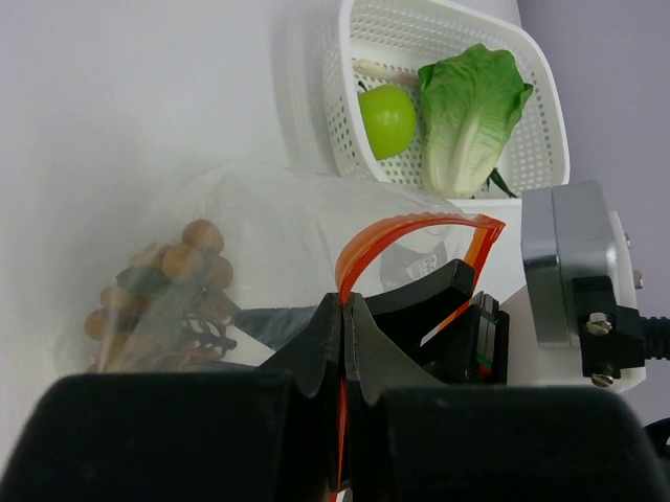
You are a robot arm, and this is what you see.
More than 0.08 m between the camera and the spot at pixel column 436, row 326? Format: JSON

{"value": true}

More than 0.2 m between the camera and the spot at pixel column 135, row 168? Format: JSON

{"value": true}

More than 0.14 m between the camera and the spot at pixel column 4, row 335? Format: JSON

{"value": true}

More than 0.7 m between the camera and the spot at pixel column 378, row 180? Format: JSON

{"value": false}

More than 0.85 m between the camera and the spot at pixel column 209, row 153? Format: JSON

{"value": false}

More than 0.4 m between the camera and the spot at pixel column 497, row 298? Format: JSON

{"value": true}

